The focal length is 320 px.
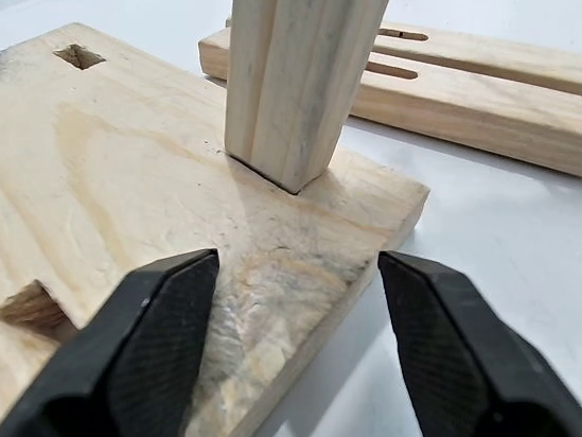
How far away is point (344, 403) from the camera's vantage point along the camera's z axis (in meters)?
0.10

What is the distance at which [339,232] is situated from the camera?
0.11m

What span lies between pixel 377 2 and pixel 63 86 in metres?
0.16

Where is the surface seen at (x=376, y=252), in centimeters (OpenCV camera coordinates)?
(2.9, 1.2, 10.7)

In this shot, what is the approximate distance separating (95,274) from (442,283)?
0.312 feet

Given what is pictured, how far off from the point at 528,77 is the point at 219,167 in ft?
0.56

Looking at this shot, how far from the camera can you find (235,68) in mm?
114

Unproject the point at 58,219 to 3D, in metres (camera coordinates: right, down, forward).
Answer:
(-0.082, 0.000, 0.115)

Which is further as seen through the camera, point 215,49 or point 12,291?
point 215,49

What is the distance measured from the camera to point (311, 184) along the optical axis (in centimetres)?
12.6

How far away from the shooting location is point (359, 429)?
9.2 cm

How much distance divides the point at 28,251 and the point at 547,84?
24.7 cm

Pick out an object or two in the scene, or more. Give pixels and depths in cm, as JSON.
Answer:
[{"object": "board", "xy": [107, 195], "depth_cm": 12.2}]

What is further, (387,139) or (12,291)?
(387,139)

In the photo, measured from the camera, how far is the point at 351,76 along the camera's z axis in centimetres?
10.5

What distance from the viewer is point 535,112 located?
6.03 inches

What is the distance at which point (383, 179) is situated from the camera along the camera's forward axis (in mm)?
128

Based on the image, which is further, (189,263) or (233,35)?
(233,35)
